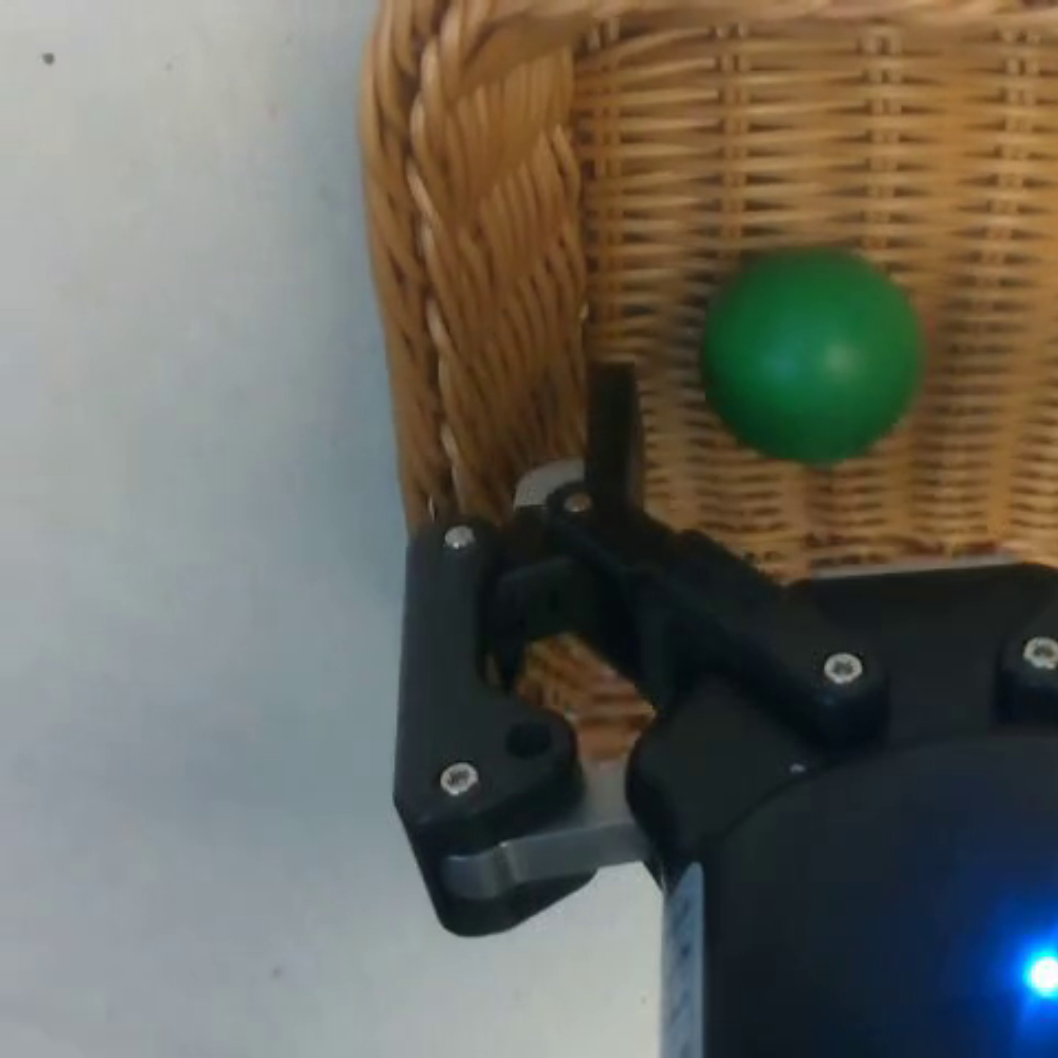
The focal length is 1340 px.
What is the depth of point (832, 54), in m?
0.254
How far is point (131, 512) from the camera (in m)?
0.340
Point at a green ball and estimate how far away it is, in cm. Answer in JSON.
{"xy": [814, 351], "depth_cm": 25.9}
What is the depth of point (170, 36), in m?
0.263
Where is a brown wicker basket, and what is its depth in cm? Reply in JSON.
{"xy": [488, 243], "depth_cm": 24.1}
